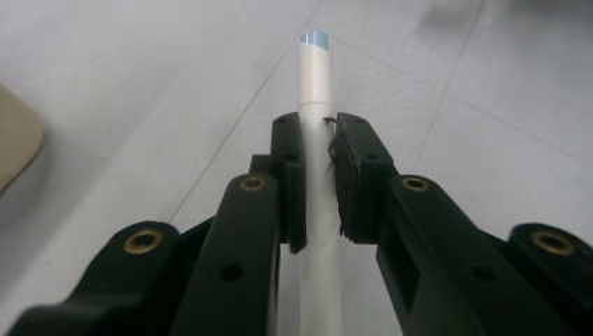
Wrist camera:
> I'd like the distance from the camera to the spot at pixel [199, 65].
169 millimeters
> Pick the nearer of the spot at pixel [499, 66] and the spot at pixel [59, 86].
The spot at pixel [59, 86]
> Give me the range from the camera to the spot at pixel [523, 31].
198 millimeters
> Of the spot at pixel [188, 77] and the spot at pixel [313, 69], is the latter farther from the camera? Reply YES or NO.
NO
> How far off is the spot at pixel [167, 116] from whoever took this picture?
157 millimeters
